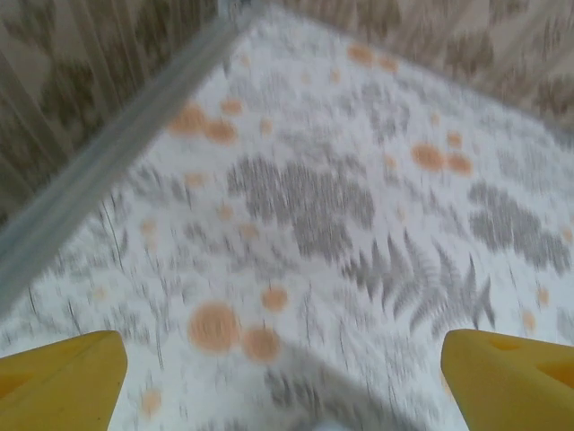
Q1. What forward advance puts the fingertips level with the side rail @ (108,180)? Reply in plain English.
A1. About 0.240 m.

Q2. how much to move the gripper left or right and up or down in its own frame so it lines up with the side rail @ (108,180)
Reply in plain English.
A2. It's 0.175 m to the left and 0.041 m down.

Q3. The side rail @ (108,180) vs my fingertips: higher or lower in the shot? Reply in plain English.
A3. The side rail @ (108,180) is higher in the shot.

